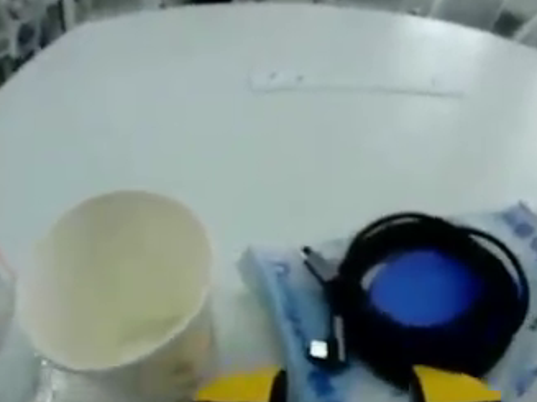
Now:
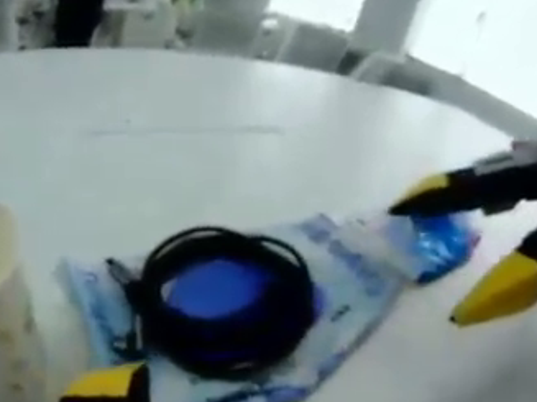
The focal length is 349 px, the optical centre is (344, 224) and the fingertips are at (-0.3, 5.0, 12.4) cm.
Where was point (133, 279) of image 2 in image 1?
[334, 275]
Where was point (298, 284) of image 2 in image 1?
[509, 289]
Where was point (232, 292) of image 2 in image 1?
[441, 293]
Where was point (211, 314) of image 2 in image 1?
[422, 321]
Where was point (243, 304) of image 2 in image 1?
[457, 310]
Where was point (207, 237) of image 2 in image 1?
[411, 224]
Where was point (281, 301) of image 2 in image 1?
[494, 306]
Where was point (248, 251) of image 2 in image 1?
[455, 244]
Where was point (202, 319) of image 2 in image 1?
[414, 327]
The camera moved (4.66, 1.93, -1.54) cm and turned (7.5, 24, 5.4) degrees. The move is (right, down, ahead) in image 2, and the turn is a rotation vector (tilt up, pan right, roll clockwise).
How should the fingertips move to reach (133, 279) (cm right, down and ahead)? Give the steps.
Same point in image 1: (334, 275)
Lens distortion: too large to triangulate
Depth ≈ 16.7 cm
Right of the camera ≈ -11.7 cm
Down from the camera ≈ 3.1 cm
From the fingertips = (right, down, depth) - fingertips = (-11.7, 3.1, 16.7) - (-0.3, 5.0, 12.4) = (-11.4, -1.9, 4.3) cm
Between the fingers? no
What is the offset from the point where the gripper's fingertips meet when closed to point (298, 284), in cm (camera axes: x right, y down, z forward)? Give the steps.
Same point in image 1: (509, 289)
Lens distortion: too large to triangulate
Depth ≈ 21.5 cm
Right of the camera = (x - centre x) · depth / focal length = (298 - 344) · 21.5 / 349 = -2.8 cm
Down from the camera = (y - centre y) · depth / focal length = (284 - 224) · 21.5 / 349 = 3.7 cm
From the fingertips = (right, down, depth) - fingertips = (-2.8, 3.7, 21.5) - (-0.3, 5.0, 12.4) = (-2.5, -1.3, 9.1) cm
Between the fingers? no
